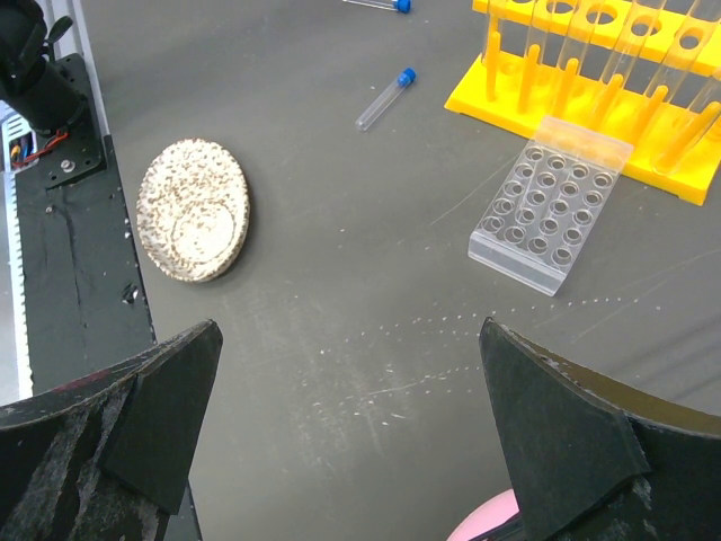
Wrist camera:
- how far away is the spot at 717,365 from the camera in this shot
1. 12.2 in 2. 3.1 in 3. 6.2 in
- 1
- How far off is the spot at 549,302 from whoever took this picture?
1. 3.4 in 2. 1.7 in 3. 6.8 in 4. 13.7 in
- 4
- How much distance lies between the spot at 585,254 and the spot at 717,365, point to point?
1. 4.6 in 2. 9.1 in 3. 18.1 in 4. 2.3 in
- 1
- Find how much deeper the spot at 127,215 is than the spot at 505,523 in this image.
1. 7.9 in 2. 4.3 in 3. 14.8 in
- 1
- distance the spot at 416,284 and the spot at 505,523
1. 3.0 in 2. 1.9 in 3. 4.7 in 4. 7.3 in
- 4
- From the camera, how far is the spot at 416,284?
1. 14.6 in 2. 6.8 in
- 1
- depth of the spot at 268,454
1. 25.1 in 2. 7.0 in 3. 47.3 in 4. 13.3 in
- 4
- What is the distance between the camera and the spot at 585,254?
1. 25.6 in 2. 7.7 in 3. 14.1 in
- 3
